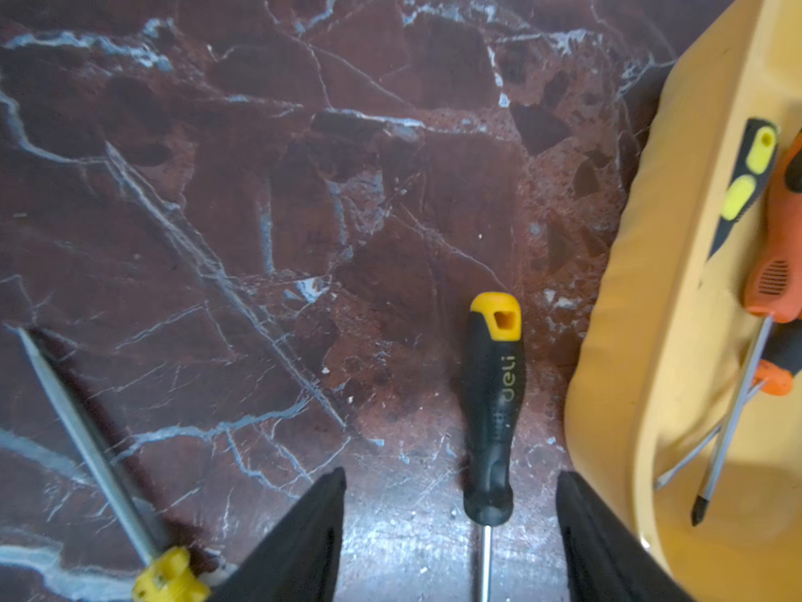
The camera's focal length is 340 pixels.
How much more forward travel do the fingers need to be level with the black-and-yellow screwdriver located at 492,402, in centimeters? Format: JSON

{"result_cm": 3.7}

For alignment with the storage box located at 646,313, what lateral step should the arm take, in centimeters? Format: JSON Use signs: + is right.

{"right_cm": 6.6}

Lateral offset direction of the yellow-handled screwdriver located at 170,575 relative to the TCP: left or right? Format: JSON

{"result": "left"}

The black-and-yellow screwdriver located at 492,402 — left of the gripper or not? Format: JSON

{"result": false}

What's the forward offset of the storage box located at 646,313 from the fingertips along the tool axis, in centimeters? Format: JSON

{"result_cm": 3.5}

